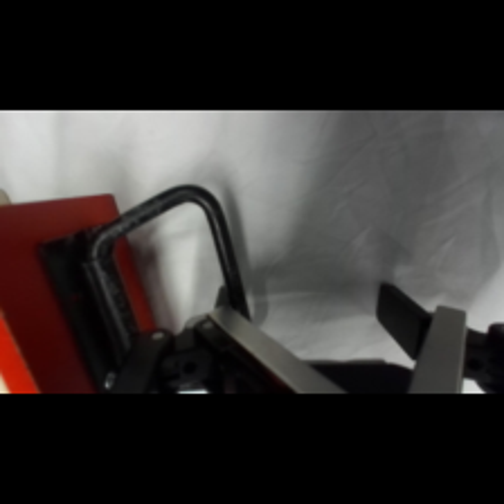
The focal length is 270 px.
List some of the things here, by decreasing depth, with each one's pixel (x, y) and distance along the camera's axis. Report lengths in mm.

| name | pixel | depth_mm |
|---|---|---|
| black metal handle | [100, 255] | 116 |
| red box | [39, 352] | 93 |

